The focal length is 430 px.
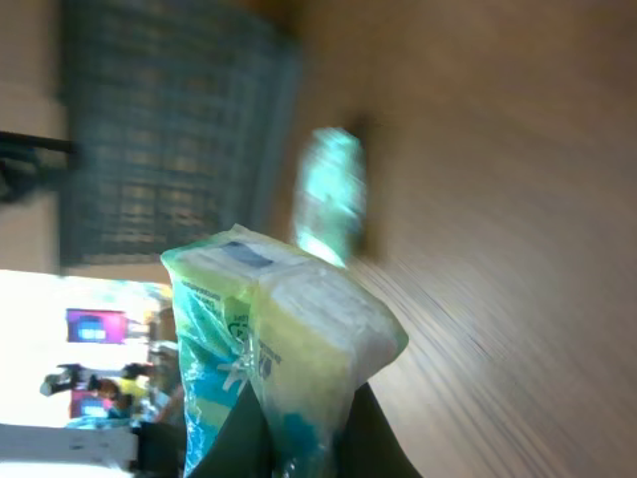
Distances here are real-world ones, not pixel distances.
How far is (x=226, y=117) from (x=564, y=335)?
1.576ft

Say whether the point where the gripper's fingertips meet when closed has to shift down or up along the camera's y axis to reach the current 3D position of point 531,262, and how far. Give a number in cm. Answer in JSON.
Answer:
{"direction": "up", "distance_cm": 2.3}

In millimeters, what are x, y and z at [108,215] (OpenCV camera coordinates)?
(-279, -31, 556)

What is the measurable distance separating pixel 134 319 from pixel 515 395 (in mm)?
2686

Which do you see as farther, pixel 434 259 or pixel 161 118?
pixel 161 118

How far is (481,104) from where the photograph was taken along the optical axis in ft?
0.82

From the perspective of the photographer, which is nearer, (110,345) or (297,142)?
(297,142)

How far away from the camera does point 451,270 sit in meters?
0.26

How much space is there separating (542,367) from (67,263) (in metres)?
0.57

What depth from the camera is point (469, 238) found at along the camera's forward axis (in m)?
0.25

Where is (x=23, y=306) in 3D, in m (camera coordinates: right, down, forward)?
(-1.667, 0.378, 2.340)

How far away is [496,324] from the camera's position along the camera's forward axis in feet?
0.74

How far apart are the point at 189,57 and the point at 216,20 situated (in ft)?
0.18

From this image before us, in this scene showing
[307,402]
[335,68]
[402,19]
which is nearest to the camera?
[307,402]

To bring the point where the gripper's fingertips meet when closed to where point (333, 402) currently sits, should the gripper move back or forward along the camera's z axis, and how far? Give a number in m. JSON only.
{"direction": "back", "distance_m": 0.023}

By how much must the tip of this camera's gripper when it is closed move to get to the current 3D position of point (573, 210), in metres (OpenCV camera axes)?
(0.116, -0.047, 0.098)

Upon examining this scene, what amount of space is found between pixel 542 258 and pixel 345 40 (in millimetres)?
306

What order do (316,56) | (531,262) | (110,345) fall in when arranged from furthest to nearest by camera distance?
(110,345), (316,56), (531,262)

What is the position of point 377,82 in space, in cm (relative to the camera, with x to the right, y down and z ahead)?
(4.9, -12.9, 35.8)

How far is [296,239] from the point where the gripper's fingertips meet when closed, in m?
0.41

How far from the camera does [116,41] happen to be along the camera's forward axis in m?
0.47

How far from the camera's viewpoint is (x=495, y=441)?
0.727 ft

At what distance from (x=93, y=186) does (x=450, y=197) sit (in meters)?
0.45

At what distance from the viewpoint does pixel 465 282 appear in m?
0.25

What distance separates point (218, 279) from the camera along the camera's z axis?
0.10 m

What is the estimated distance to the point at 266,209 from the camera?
0.63 m

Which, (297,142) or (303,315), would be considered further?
(297,142)
